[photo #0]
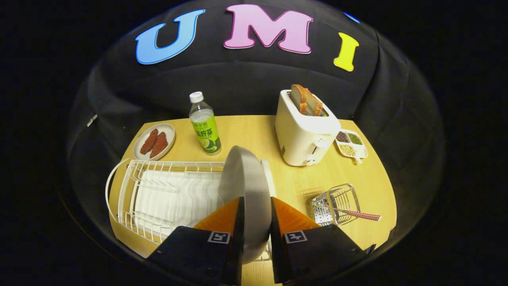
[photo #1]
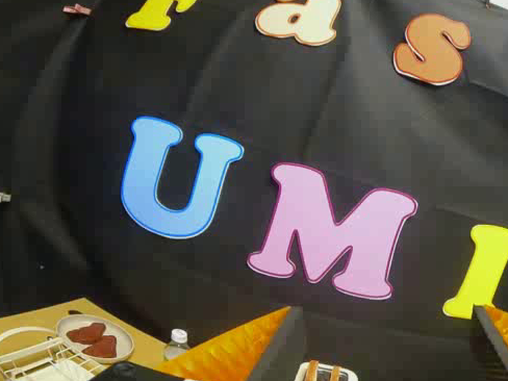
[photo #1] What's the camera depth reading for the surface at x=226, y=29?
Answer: 81.2 cm
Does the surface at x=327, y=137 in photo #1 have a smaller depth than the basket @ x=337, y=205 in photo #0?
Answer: No
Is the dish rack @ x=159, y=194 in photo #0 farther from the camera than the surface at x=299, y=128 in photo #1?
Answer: No
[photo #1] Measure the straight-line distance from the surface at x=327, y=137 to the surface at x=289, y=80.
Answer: 18.4 cm
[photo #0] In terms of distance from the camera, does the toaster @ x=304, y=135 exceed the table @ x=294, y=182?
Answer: No
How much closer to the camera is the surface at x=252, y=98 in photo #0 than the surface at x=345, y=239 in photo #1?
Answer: 21.0 cm
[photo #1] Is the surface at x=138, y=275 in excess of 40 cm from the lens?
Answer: Yes
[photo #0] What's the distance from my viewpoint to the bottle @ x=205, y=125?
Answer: 27.5 cm
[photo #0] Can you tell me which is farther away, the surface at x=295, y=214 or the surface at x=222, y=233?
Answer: The surface at x=295, y=214
